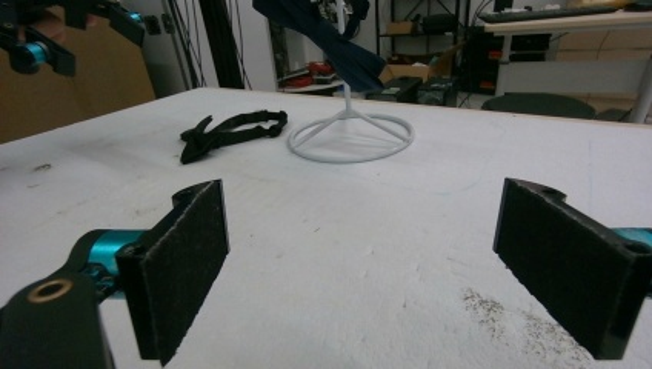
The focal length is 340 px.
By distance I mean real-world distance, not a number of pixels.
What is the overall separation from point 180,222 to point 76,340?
0.032 metres

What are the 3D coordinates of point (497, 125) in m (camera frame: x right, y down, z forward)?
(0.184, -0.063, 0.357)

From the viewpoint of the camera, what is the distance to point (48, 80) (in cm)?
158.7

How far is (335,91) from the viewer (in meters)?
2.797

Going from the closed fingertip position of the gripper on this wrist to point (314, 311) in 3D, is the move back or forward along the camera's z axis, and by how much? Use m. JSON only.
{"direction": "forward", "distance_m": 0.054}

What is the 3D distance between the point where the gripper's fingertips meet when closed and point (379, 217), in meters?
0.123

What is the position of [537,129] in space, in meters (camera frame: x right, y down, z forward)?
(0.214, -0.054, 0.335)

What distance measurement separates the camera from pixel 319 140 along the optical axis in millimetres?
368

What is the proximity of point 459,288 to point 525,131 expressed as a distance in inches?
9.36

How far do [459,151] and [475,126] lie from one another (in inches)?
2.68

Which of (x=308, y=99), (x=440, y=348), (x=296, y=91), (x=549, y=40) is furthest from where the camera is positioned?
(x=296, y=91)

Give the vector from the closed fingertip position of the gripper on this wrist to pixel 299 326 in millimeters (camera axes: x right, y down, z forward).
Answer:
(-22, 62, 47)

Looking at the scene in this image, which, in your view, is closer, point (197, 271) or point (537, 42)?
point (197, 271)

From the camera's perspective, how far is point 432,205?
23.7 centimetres

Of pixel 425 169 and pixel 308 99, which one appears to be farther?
pixel 308 99

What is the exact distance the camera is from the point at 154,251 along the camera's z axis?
6.5 cm

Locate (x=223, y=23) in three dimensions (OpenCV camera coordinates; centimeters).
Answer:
(-42.7, -67.0, 139.3)

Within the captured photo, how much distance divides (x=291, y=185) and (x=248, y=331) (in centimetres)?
14.2

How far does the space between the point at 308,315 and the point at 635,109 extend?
6.308ft

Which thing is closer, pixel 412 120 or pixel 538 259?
pixel 538 259

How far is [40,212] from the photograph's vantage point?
0.283m

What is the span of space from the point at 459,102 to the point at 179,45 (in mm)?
1946

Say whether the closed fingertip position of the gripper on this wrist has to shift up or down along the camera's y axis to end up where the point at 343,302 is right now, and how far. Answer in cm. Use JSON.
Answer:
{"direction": "down", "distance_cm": 5.3}

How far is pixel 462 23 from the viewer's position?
2.650 m

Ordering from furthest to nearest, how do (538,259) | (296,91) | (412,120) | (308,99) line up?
(296,91) > (308,99) > (412,120) > (538,259)

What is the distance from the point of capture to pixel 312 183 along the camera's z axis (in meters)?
0.284

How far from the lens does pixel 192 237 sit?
8.2cm
